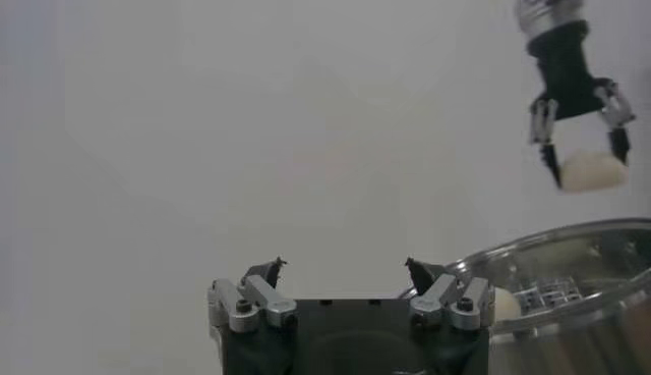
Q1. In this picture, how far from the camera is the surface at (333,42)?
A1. 684 millimetres

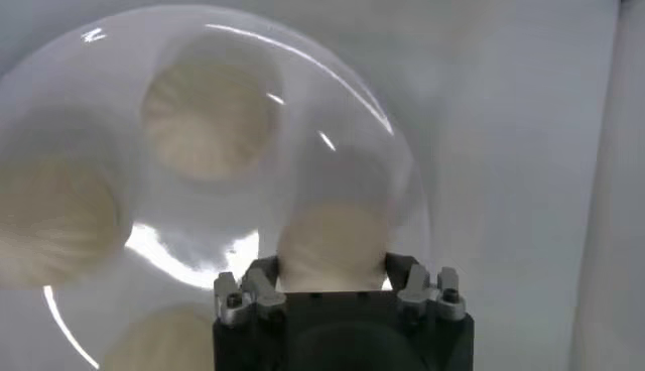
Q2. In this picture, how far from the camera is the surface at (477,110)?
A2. 266 millimetres

